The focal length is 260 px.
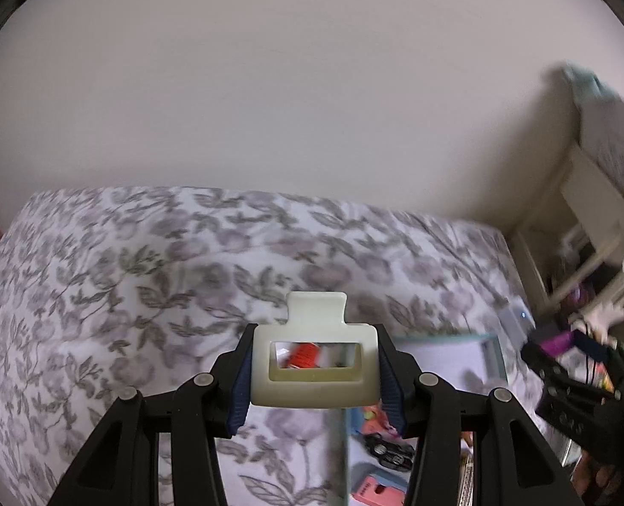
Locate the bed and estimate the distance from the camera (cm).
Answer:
(101, 269), 32.3 cm

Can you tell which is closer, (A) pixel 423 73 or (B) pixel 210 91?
(A) pixel 423 73

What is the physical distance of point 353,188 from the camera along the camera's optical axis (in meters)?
0.460

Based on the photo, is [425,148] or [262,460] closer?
[262,460]

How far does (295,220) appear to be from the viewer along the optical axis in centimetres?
42.2

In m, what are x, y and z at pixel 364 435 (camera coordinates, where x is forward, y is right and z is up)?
(0.227, 0.056, -0.194)

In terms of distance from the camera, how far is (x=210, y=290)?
1.082 feet

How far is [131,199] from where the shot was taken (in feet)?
1.392

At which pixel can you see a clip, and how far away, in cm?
(314, 397), 9.0 cm

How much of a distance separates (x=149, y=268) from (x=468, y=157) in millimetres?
568

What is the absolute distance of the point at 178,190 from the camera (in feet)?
1.463

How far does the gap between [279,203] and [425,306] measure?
28.8cm

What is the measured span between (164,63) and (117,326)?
40.7 centimetres

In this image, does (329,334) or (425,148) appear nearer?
(329,334)

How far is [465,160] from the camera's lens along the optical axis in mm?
404

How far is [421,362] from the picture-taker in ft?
0.961

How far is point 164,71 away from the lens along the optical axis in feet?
0.980

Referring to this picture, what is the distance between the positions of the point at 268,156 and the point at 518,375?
0.549m

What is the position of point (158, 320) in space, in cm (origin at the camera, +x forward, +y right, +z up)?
(29.2, -20.1, -8.6)
